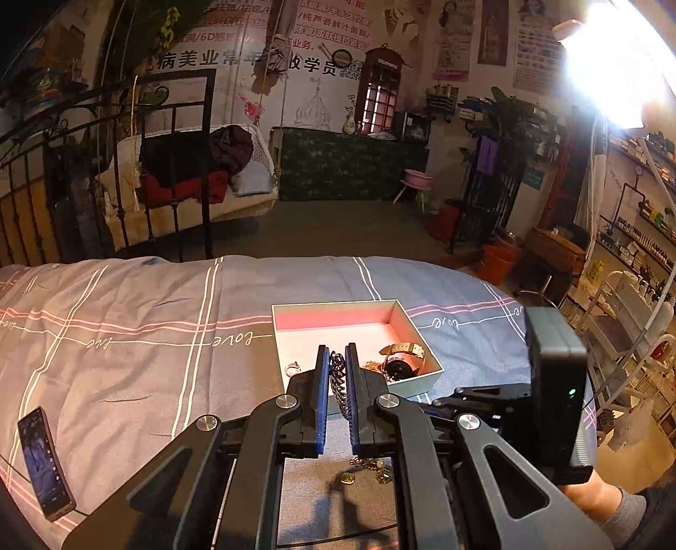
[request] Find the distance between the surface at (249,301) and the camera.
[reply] Roughly 43.4 cm from the viewpoint.
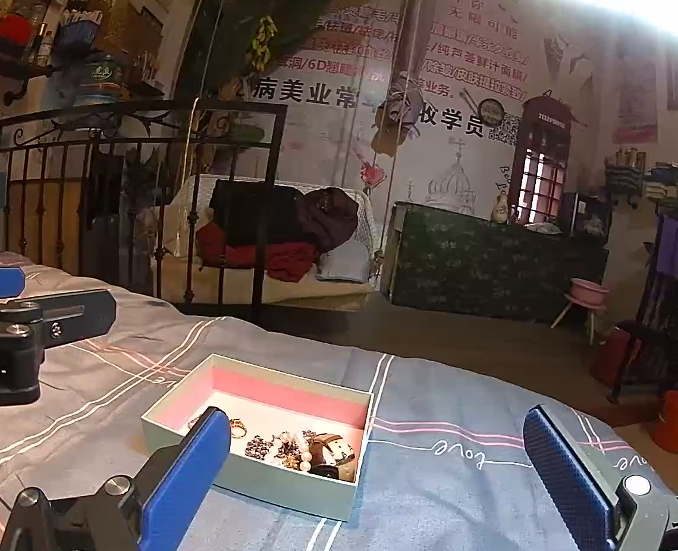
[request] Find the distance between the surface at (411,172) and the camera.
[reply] Roughly 287.3 cm from the viewpoint.
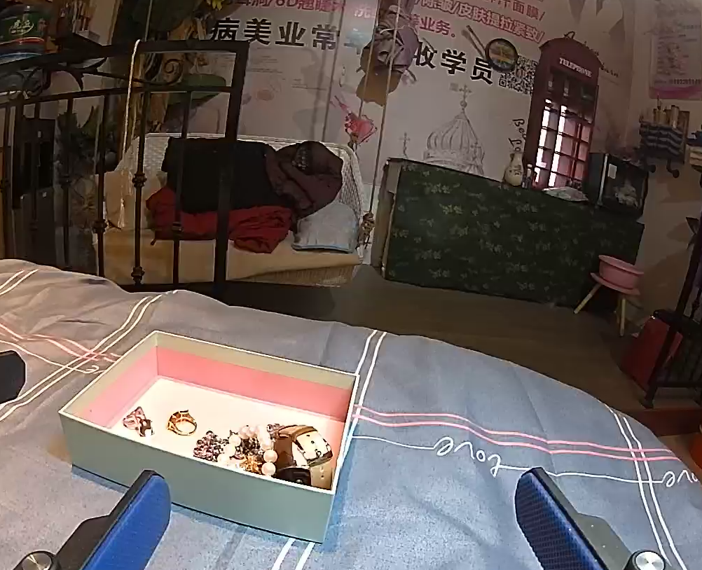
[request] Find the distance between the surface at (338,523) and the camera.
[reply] Roughly 25.9 cm from the viewpoint.
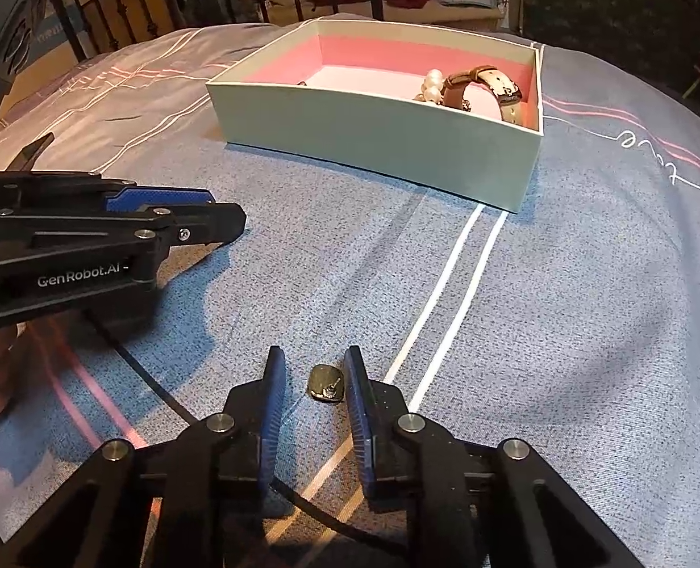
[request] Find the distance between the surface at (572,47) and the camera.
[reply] Roughly 156.3 cm from the viewpoint.
